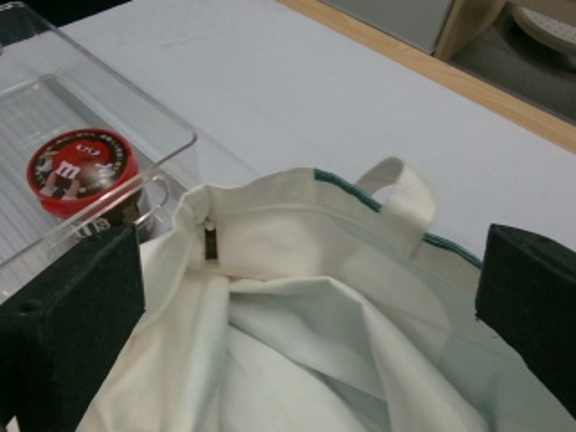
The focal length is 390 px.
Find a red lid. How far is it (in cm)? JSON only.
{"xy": [81, 164], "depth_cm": 24.2}
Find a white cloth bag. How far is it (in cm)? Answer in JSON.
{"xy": [312, 333], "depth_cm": 24.9}
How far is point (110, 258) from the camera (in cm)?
8.0
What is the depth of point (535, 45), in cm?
161.6
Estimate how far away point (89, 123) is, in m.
0.379
